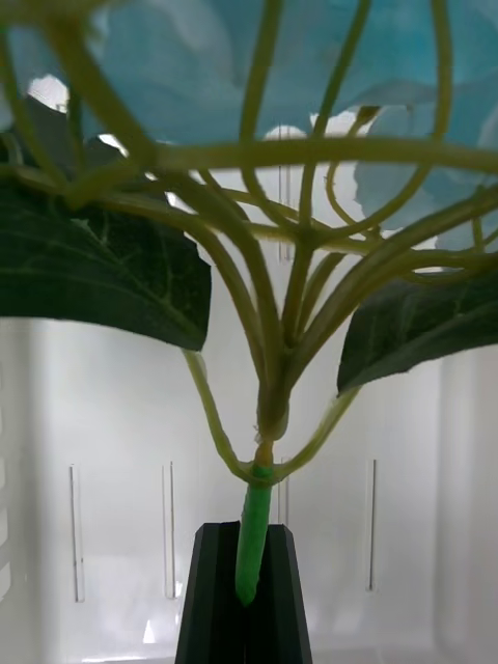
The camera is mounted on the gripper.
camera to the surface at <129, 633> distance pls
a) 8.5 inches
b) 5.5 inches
a
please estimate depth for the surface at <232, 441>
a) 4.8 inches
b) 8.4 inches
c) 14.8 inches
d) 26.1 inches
b
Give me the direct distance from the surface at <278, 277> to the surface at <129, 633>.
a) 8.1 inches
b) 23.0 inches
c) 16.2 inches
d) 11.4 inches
a
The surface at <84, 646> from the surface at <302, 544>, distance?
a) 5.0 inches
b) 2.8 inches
a
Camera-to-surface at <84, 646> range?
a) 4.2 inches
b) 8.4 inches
b
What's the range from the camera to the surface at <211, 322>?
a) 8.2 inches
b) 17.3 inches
a
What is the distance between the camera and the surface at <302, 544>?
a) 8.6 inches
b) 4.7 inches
a
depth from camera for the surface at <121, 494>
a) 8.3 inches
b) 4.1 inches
a
